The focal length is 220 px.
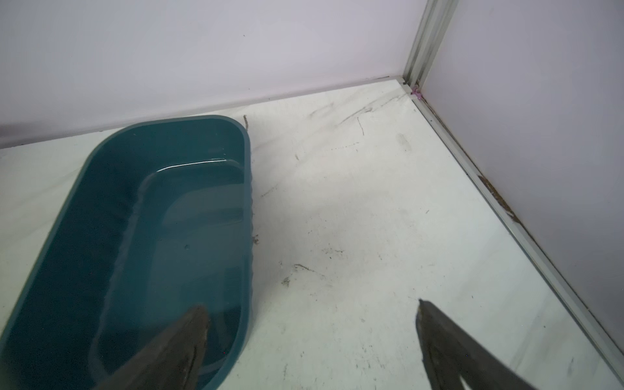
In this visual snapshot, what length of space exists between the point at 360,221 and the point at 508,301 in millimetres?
156

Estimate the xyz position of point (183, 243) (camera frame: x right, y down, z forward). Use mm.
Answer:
(-136, 56, 238)

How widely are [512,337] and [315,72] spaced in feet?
1.340

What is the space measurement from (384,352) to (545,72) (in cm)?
32.1

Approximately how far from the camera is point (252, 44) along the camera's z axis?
0.327 m

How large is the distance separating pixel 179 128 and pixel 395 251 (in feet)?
0.907

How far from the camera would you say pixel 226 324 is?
0.653 feet

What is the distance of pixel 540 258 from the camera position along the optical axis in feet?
0.797

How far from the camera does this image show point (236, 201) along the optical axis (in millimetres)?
262

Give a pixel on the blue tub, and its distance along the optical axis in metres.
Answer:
[67,236], 0.188 metres

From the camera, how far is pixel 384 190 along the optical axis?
0.277 meters

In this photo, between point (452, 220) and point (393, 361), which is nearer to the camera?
point (393, 361)

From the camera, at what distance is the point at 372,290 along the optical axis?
21.7 centimetres

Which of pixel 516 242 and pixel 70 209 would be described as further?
pixel 516 242

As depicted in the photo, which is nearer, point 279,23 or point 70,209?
point 70,209

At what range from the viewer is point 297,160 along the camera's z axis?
0.981 feet

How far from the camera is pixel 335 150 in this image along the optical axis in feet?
1.015

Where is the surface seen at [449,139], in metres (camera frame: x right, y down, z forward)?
(0.223, -0.073, 0.344)
